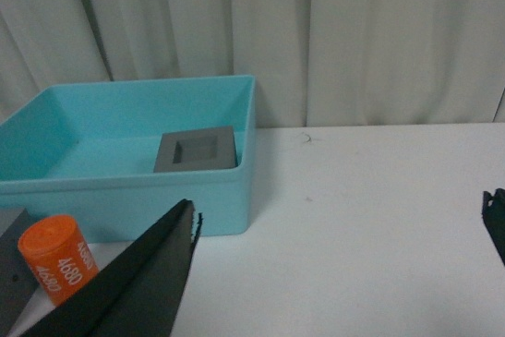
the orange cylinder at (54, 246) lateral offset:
Left 22.0 cm.
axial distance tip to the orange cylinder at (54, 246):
14.3 cm.
